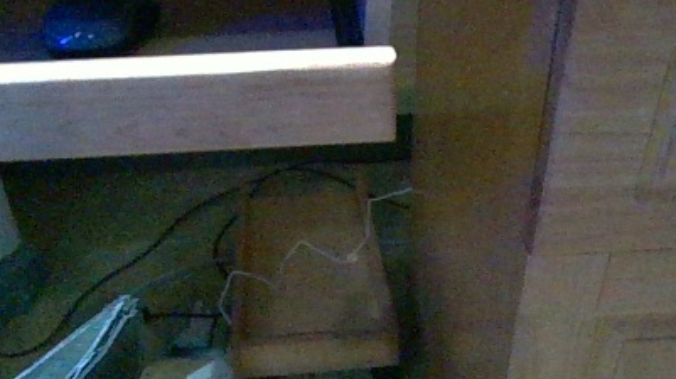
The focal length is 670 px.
In image terms, is the mouse at column 95, row 21 left of the end effector? Yep
